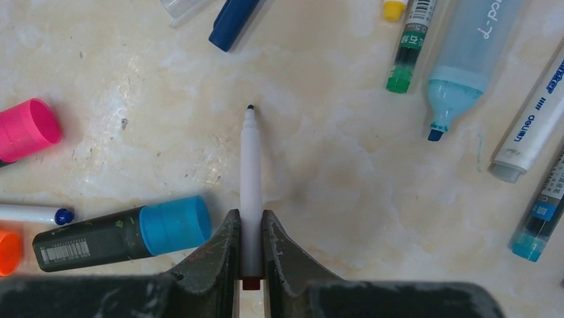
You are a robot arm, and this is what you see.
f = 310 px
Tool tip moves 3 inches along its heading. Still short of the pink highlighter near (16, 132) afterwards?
Nope
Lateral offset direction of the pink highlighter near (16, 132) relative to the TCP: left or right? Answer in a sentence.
To grasp the pink highlighter near (16, 132), the jaws have to slide left.
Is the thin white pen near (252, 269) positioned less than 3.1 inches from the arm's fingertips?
Yep
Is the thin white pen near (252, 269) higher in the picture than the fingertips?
Nope.
